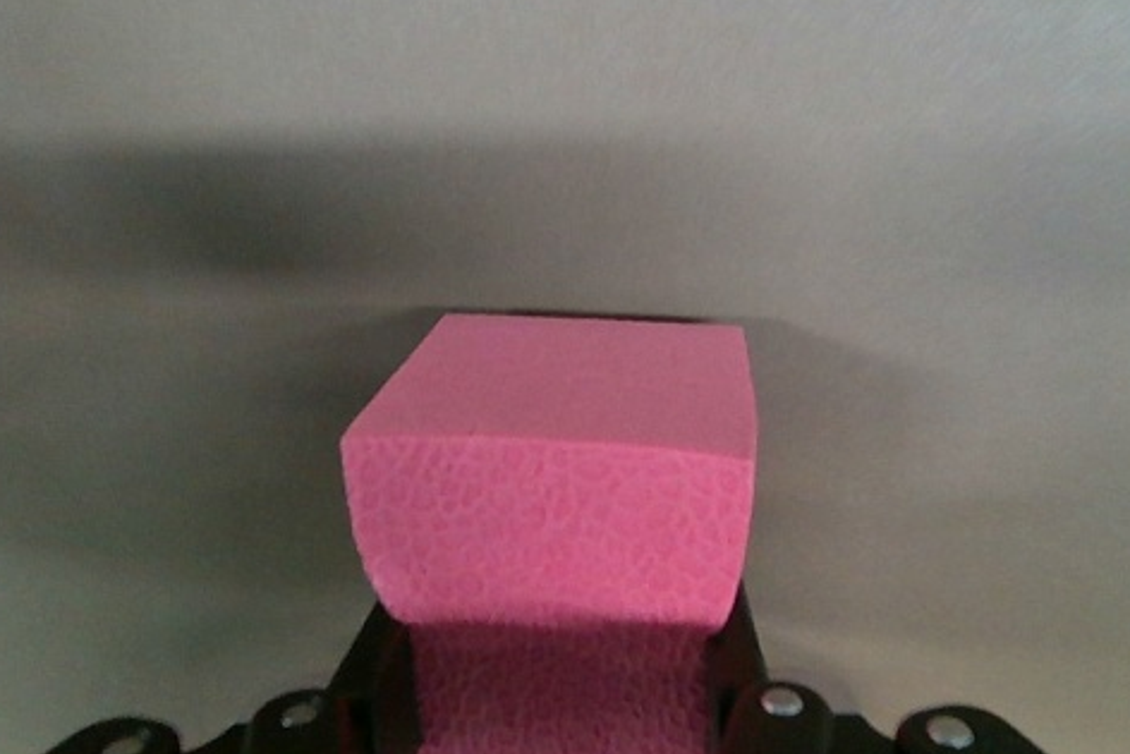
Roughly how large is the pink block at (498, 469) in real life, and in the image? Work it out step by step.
True span ≈ 5.6 cm
Edges: (345, 466), (752, 476)
Span in the image = sqrt((752 - 345)^2 + (476 - 466)^2) = 407 px
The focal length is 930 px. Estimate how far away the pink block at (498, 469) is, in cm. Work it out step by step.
Depth = focal length * true span / span in the image = 930 * 5.6 / 407 = 12.8 cm
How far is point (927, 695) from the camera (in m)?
0.211
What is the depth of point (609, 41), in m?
0.185
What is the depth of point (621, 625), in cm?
12.9
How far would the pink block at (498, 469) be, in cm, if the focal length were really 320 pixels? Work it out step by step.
Depth = focal length * true span / span in the image = 320 * 5.6 / 407 = 4.4 cm
